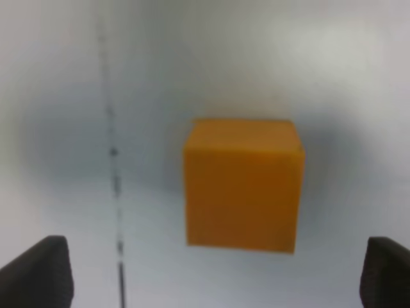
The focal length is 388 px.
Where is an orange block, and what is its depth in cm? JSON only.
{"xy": [242, 186], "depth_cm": 15.5}
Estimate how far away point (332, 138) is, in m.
0.175
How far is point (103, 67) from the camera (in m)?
0.176
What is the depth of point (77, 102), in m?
0.185
